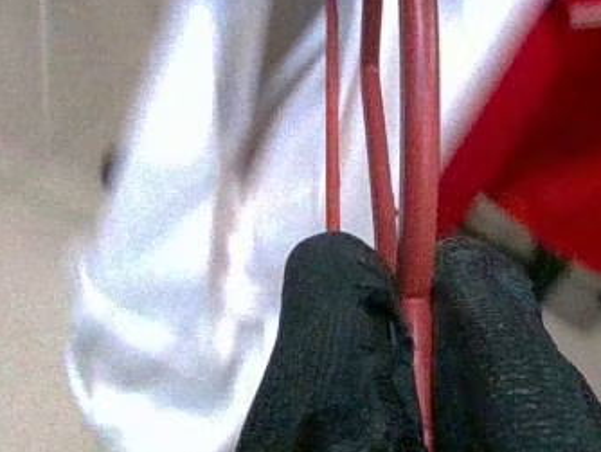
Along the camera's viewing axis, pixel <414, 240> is 3.2 in out.
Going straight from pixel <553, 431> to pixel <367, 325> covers 0.8 in.
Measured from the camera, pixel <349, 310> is 3.0 in away.
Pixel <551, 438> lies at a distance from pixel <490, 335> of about 0.5 in.
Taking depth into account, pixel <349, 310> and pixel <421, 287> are 0.4 in apart.
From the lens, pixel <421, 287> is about 3.3 in away.
